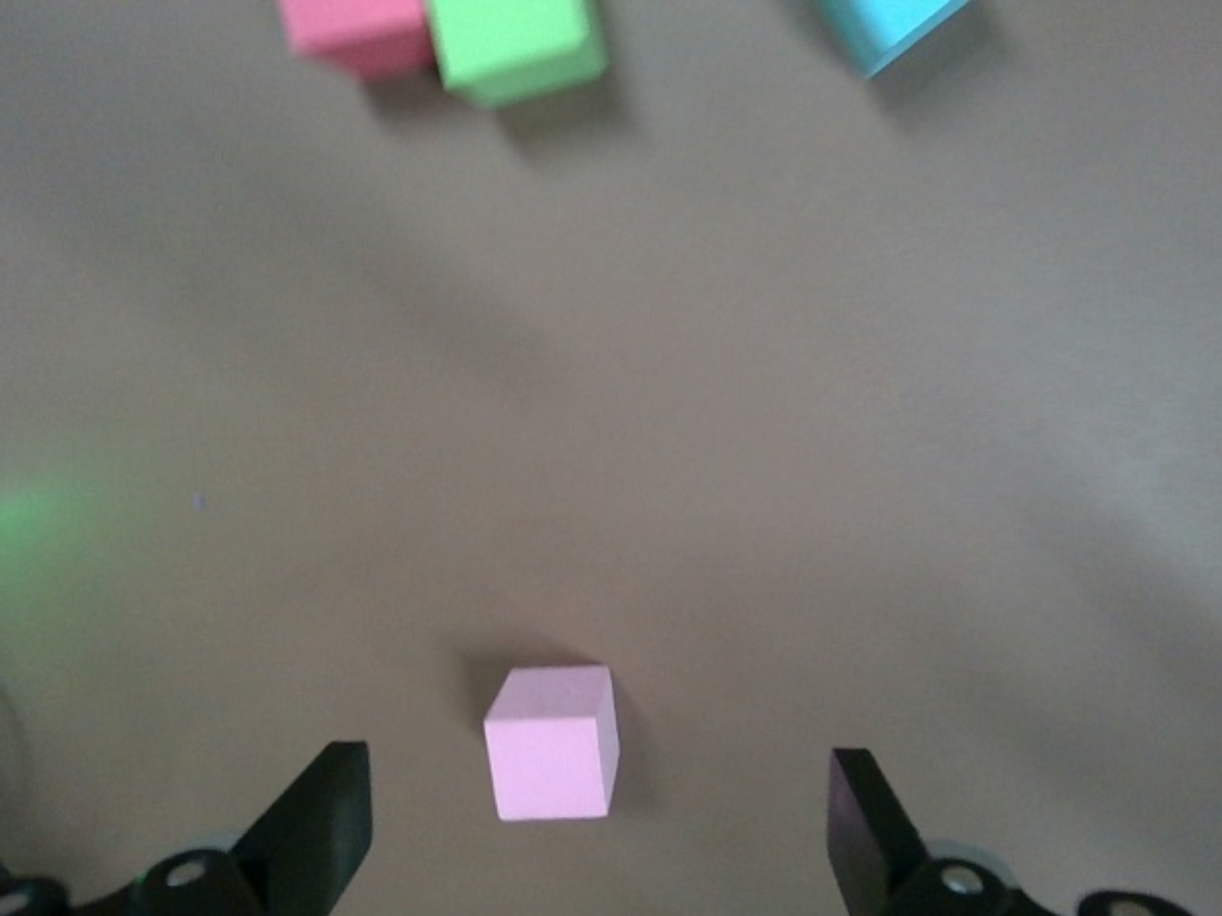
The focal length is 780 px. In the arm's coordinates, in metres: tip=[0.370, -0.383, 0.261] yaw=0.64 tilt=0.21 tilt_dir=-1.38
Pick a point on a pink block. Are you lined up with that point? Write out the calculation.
Pink block: pixel (373, 39)
Where the gripper would land: (675, 472)
Error right in the picture ≈ -0.124 m
Error up in the picture ≈ 0.203 m
Picture right, in the arm's axes = (cos(yaw), sin(yaw)) = (cos(0.64), sin(0.64)) = (0.802, 0.597)
Picture up, in the arm's axes = (-sin(yaw), cos(yaw)) = (-0.597, 0.802)
Move = error right * picture right + error up * picture up = -0.124 * (0.802, 0.597) + 0.203 * (-0.597, 0.802) = (-0.221, 0.089) m
Target = tip + move = (0.370, -0.383) + (-0.221, 0.089) = (0.149, -0.294) m
Distance to move = sqrt((-0.221)^2 + 0.089^2) = 0.238 m
Lined up (within 0.02 m)? 0.238 >= 0.02, so no
